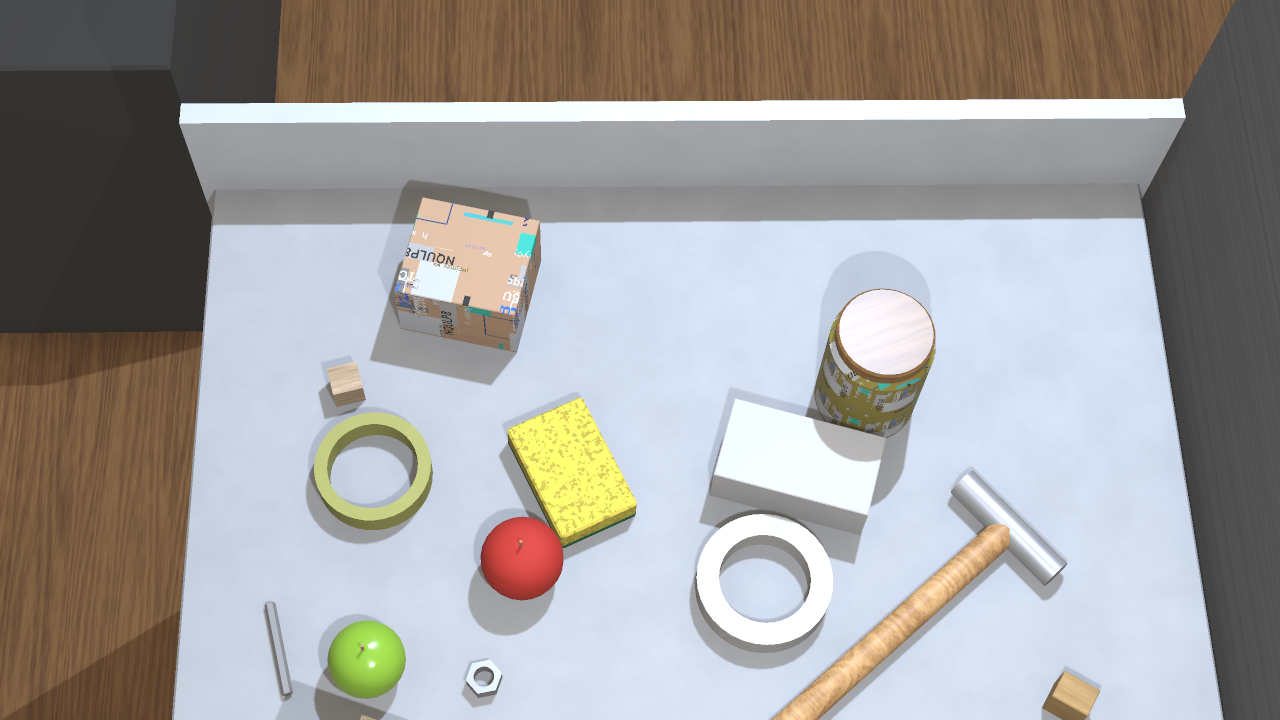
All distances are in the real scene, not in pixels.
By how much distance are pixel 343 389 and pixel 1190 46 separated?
5.935ft

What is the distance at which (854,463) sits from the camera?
1.579 m

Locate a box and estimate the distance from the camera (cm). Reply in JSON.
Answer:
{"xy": [468, 274], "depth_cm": 161.5}

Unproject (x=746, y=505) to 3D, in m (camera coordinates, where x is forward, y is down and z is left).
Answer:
(1.613, 0.124, -0.091)

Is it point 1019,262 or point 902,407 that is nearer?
point 902,407

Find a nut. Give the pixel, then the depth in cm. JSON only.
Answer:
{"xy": [478, 669], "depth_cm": 153.5}

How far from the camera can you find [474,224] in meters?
1.635

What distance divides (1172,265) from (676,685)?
23.23 inches

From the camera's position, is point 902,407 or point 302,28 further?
point 302,28

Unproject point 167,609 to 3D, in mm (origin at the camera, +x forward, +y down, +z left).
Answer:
(2518, 332, 628)

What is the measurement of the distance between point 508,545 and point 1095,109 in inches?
25.18

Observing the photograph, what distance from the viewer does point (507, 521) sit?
1547 mm

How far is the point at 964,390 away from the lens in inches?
65.56

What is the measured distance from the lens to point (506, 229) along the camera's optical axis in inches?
64.34

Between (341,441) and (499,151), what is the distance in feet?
0.964

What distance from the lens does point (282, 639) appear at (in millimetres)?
1547

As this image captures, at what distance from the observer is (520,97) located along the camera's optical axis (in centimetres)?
287.3

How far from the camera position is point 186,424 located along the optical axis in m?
2.631
